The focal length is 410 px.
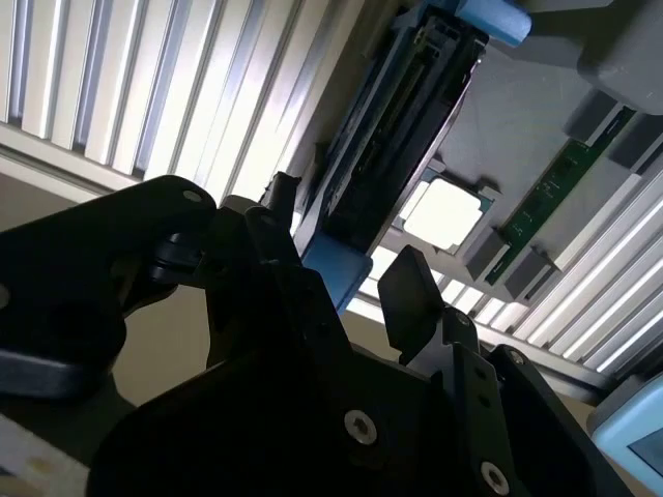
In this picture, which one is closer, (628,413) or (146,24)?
(146,24)

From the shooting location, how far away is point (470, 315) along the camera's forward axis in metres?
0.340

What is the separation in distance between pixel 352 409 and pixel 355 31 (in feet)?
0.758

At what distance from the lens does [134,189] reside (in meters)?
0.093

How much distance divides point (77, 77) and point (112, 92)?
0.070 ft

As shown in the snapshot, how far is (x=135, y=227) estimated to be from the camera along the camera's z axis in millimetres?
83

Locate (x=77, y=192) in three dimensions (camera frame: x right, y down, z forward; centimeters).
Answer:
(-18.0, -4.2, 28.6)

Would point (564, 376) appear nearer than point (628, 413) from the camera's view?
No

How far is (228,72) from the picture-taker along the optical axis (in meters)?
0.248

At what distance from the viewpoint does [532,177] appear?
0.895 feet

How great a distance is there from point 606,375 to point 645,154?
0.226 m

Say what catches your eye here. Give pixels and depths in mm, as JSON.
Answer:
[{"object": "blue-framed strip", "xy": [399, 113], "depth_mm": 114}]

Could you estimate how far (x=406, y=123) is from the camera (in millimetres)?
114

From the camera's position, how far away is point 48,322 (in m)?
0.058

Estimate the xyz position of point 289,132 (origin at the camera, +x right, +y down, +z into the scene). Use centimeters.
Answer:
(-2.8, -7.8, 26.6)

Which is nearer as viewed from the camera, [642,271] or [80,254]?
[80,254]

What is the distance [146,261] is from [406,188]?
0.246 feet

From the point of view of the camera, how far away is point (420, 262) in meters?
0.140
